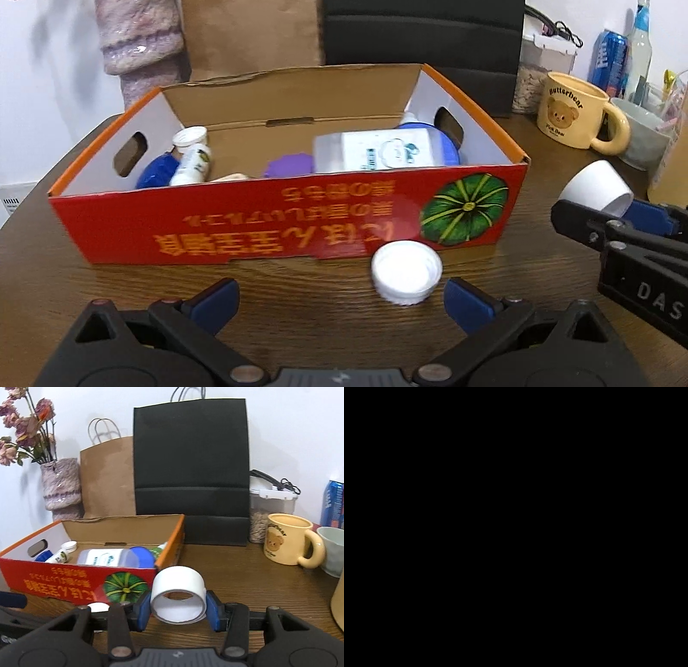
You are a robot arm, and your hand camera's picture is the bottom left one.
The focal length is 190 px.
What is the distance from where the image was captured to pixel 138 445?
41.3 cm

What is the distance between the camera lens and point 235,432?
34.9 centimetres

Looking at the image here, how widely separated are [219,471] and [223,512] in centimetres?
9.1

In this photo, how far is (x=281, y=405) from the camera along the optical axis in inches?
15.24

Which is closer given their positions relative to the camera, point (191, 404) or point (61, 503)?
point (191, 404)

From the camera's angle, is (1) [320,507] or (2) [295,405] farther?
(1) [320,507]

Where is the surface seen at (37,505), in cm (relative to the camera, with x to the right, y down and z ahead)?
(-58.9, -11.5, 69.6)

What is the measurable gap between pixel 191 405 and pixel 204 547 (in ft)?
1.04

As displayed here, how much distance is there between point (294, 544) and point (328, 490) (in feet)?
0.88

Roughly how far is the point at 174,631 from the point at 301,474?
50.5 centimetres

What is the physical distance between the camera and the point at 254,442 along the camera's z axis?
1.463ft

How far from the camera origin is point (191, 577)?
0.13 meters

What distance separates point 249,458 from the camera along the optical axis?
35.6 cm

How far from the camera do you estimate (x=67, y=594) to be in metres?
0.23

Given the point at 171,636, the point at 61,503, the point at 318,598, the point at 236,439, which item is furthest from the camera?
the point at 61,503

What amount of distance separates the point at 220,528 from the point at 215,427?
0.22 meters

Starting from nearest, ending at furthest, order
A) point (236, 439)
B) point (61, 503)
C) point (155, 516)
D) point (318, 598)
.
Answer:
point (318, 598)
point (236, 439)
point (155, 516)
point (61, 503)

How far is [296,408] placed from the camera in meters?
0.38

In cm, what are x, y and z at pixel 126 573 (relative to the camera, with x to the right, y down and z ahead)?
(-4.9, 4.9, 19.8)

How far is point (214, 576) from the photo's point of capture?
0.30 meters

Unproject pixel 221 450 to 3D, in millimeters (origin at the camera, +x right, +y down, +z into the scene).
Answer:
(100, -161, 369)

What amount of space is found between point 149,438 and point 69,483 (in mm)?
287
